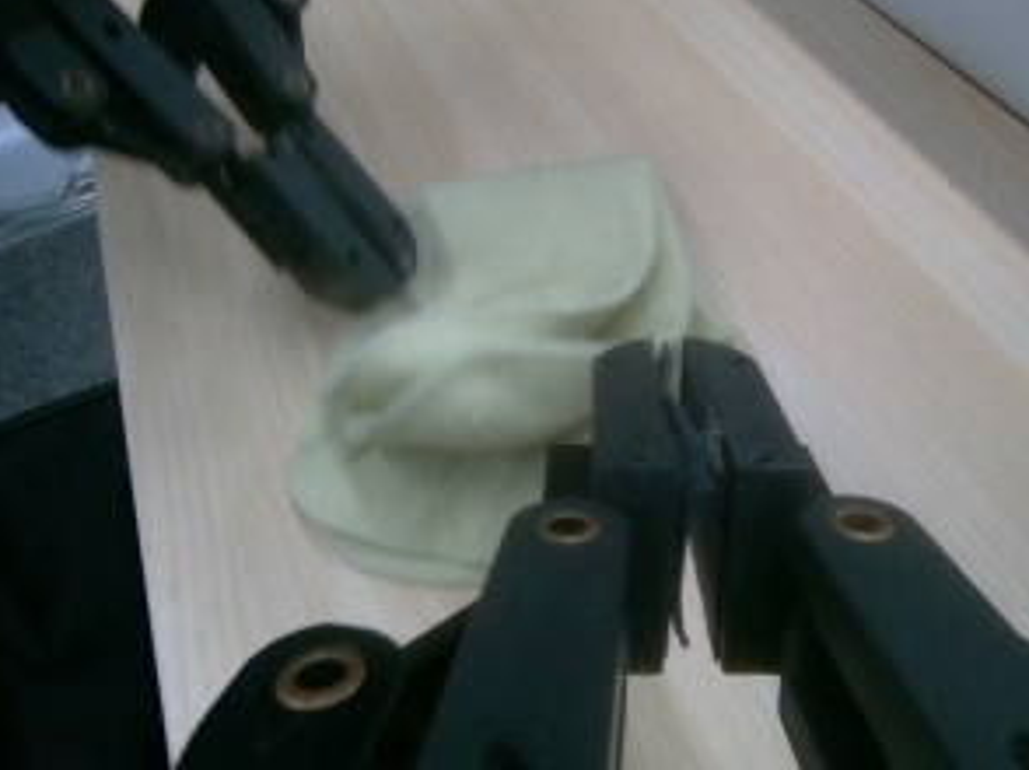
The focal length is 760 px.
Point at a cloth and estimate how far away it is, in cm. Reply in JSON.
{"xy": [540, 313], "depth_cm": 15.6}
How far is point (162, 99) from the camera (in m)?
0.144
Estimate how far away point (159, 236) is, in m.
0.220
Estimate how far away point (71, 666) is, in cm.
22.1
